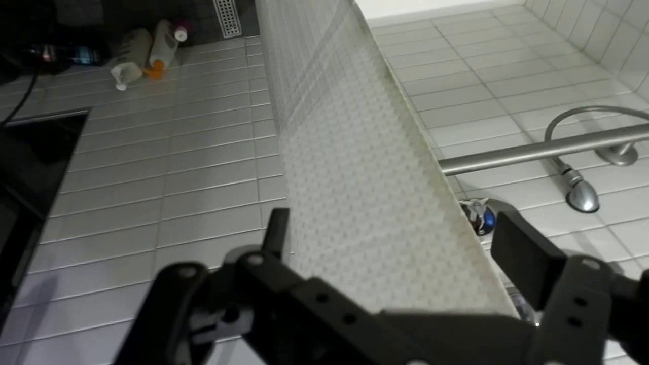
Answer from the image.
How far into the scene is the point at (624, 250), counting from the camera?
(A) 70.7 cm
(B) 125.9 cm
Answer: A
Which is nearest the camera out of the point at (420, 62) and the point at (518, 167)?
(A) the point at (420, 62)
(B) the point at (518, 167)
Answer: B
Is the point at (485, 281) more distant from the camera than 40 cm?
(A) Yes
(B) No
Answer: B
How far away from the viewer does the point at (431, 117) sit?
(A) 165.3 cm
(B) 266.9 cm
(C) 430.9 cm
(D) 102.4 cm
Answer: D
